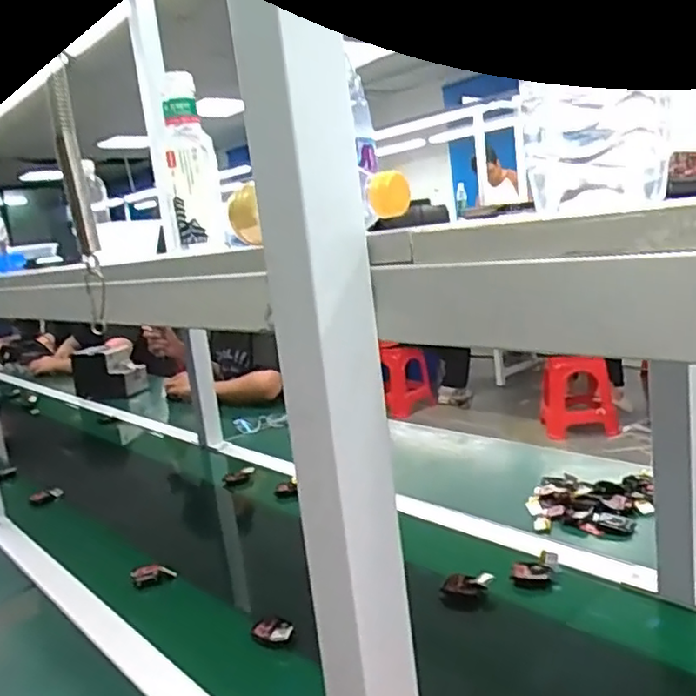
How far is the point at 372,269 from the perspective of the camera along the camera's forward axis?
0.349m

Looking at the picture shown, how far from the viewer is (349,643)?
1.188 feet

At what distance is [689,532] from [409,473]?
0.500 metres

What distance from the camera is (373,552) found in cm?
35.9

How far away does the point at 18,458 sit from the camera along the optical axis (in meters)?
2.475

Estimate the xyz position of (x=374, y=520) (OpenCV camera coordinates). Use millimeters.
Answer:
(14, 94, 359)

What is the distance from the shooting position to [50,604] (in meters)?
0.820

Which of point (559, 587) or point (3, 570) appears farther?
point (3, 570)

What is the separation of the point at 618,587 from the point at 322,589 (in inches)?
19.09

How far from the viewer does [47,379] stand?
2422mm

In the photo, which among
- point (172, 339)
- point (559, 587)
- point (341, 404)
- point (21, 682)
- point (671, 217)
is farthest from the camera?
point (172, 339)

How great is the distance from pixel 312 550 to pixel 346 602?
0.113 ft

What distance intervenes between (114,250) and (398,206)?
0.696 metres

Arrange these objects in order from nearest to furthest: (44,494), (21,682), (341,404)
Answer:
(341,404), (21,682), (44,494)

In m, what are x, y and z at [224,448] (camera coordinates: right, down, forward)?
(-0.252, 0.206, 1.354)

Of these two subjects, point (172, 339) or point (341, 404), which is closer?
point (341, 404)

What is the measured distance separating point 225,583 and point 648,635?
0.917 meters

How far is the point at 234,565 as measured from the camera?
4.497 ft

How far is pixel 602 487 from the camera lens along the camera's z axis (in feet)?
3.048

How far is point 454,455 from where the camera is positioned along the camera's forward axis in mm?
1151

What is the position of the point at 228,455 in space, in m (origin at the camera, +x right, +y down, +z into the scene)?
(-0.246, 0.221, 1.359)

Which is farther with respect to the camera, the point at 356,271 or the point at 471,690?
the point at 471,690

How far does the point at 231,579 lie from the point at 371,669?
3.481 ft
